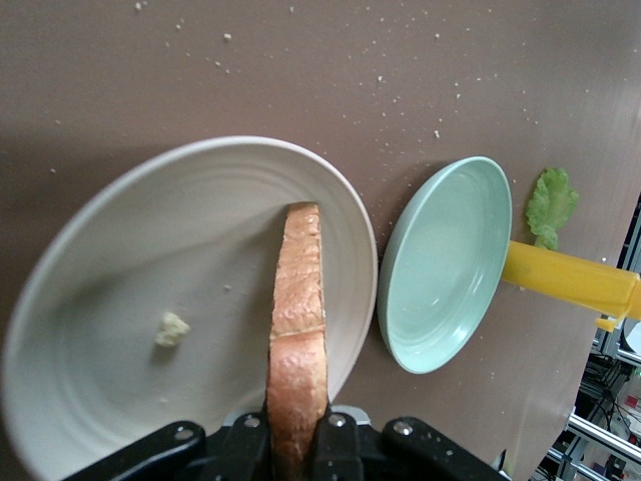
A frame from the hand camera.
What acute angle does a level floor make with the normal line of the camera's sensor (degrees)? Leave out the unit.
45

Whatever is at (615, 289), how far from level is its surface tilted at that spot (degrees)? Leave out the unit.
86

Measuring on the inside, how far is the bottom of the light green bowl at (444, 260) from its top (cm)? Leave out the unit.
2.4

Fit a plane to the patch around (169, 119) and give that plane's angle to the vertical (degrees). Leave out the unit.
90

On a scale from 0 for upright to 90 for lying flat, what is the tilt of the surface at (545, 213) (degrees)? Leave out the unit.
87

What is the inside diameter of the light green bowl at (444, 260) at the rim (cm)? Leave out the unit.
19.1

